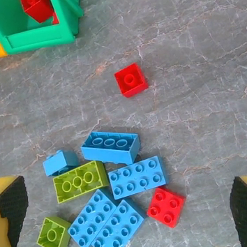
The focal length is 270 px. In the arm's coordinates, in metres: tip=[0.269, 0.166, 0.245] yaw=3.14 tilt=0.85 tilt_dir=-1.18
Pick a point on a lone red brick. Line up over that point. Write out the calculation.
Lone red brick: at (130, 79)
Spot straight below the gripper: (212, 178)
Error right in the picture ≈ -0.086 m
Error up in the picture ≈ 0.120 m
Picture right, in the arm's axes = (cos(yaw), sin(yaw)) = (cos(3.14), sin(3.14)) = (-1.000, 0.002)
Picture up, in the arm's axes = (-sin(yaw), cos(yaw)) = (-0.002, -1.000)
Move = error right × picture right + error up × picture up = -0.086 × (-1.000, 0.002) + 0.120 × (-0.002, -1.000) = (0.086, -0.120) m
New position = tip + move = (0.269, 0.166) + (0.086, -0.120) = (0.355, 0.046) m
Length of the move = √(0.086² + (-0.120)²) = 0.148 m
Lined up before the move (within 0.02 m)? 0.148 ≥ 0.02, so no
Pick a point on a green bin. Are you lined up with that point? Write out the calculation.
Green bin: at (34, 42)
Spot straight below the gripper: (212, 178)
Error right in the picture ≈ -0.229 m
Error up in the picture ≈ 0.190 m
Picture right, in the arm's axes = (cos(yaw), sin(yaw)) = (cos(3.14), sin(3.14)) = (-1.000, 0.002)
Picture up, in the arm's axes = (-sin(yaw), cos(yaw)) = (-0.002, -1.000)
Move = error right × picture right + error up × picture up = -0.229 × (-1.000, 0.002) + 0.190 × (-0.002, -1.000) = (0.229, -0.190) m
New position = tip + move = (0.269, 0.166) + (0.229, -0.190) = (0.498, -0.024) m
Length of the move = √(0.229² + (-0.190)²) = 0.298 m
Lined up (within 0.02 m)? 0.298 ≥ 0.02, so no
